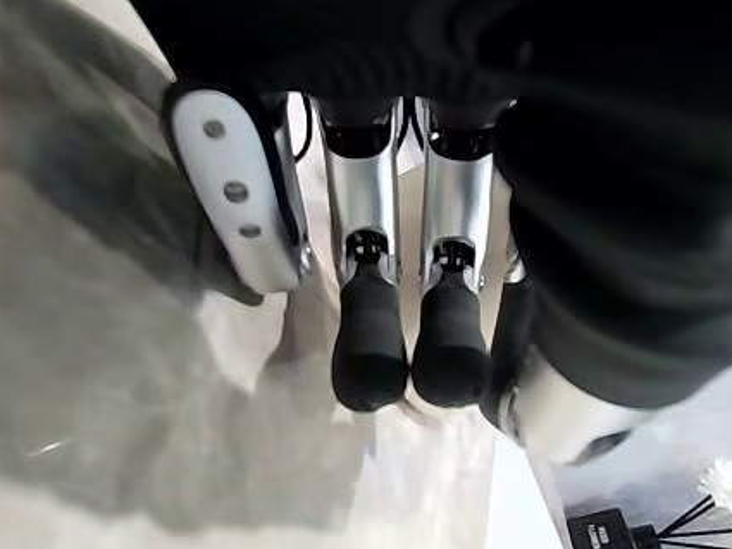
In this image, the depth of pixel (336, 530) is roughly 136 mm.
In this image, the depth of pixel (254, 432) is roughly 121 mm.
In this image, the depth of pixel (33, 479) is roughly 78 mm.
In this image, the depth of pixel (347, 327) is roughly 136 mm.
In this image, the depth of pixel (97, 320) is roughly 99 mm.
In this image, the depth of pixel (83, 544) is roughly 81 mm.
